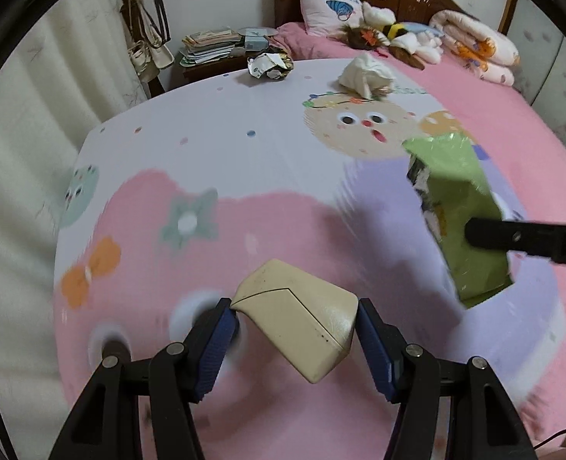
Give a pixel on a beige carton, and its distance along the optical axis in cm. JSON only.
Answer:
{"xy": [300, 313], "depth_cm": 10.1}

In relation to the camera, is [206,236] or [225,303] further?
[206,236]

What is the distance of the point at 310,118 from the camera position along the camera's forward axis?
284 millimetres

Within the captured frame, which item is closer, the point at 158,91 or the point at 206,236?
the point at 206,236

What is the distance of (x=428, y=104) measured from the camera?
1.038ft

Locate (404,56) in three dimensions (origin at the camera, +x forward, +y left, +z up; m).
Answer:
(0.695, -0.495, 0.739)

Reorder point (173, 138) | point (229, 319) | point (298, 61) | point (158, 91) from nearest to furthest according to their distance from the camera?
point (229, 319) < point (173, 138) < point (298, 61) < point (158, 91)

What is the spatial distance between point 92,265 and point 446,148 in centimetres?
34.3

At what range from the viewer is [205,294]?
184 millimetres

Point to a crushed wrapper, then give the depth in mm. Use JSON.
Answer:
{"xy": [269, 65], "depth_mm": 305}

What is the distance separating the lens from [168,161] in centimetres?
25.9

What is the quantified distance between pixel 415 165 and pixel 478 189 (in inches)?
1.83

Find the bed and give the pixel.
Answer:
[504,110]

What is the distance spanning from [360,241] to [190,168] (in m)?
0.197

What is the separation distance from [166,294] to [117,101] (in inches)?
23.60

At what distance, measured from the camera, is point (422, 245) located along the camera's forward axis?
198 millimetres

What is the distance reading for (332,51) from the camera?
702 mm

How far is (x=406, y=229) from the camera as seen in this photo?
0.675 ft

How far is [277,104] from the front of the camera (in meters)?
0.301

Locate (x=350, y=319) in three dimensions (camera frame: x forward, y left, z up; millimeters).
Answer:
(101, -31, -41)
